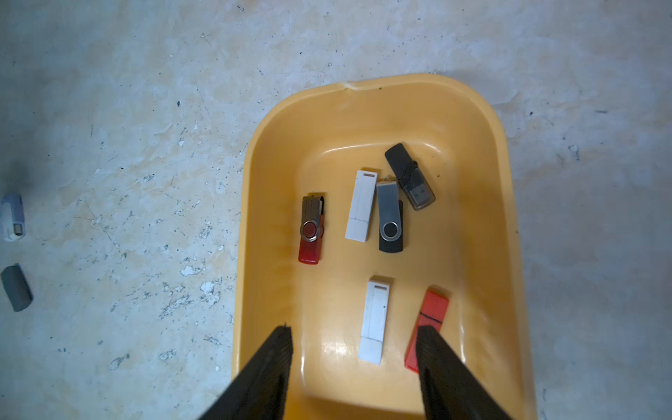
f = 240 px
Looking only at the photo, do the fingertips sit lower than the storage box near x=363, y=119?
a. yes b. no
a.
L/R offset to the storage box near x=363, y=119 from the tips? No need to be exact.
right 1 centimetre
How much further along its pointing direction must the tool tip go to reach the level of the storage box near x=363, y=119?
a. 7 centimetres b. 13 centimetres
b.
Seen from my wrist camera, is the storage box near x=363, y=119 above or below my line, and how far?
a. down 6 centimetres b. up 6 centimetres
b.
